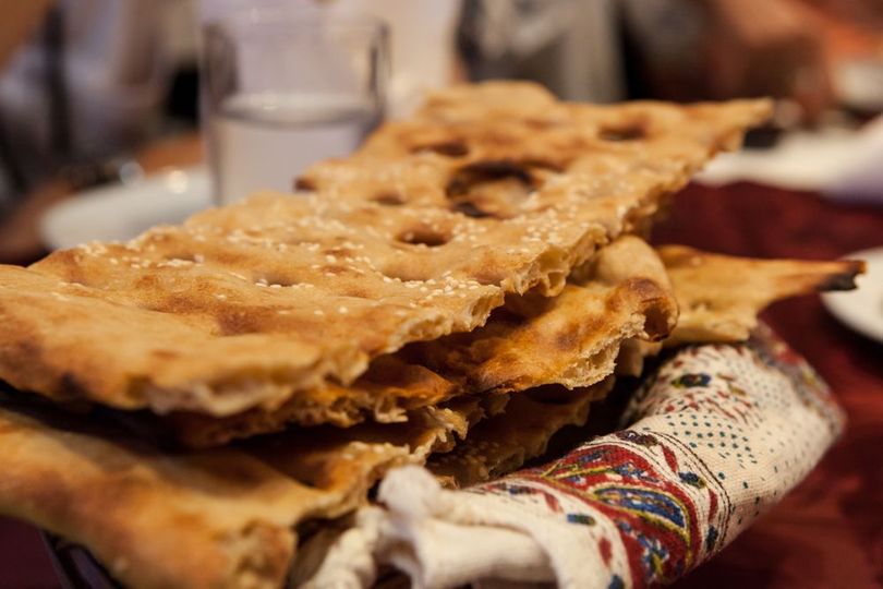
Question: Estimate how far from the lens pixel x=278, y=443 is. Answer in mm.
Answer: roughly 470 millimetres

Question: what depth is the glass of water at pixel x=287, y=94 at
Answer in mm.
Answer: roughly 762 millimetres

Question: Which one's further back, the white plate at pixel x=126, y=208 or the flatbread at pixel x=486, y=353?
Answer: the white plate

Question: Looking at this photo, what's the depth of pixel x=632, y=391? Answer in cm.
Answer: roughly 54.2 centimetres

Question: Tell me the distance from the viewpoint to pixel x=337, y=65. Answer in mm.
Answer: roughly 750 millimetres

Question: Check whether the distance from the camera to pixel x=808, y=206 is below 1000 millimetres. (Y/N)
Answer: Y

